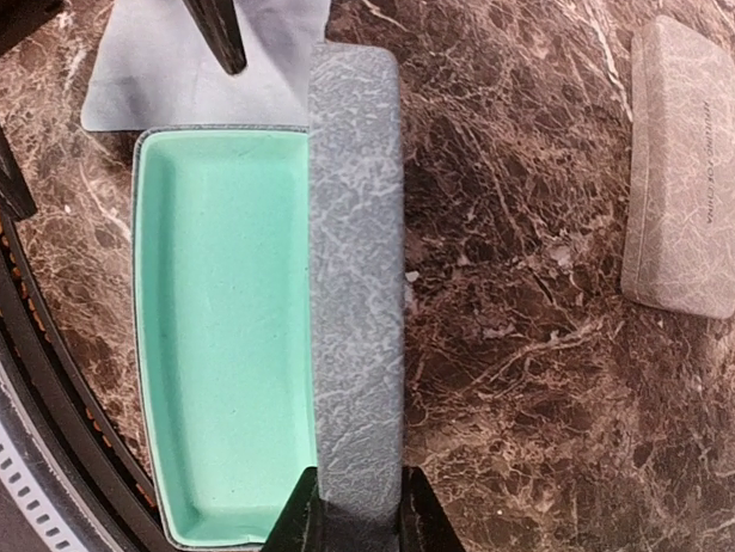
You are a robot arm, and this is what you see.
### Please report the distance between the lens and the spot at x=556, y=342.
~187 millimeters

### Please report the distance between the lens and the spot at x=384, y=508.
~72 millimeters

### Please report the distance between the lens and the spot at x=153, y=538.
~183 millimeters

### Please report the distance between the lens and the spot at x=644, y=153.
~172 millimeters

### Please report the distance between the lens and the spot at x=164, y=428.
~133 millimeters

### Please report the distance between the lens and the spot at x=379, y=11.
~181 millimeters

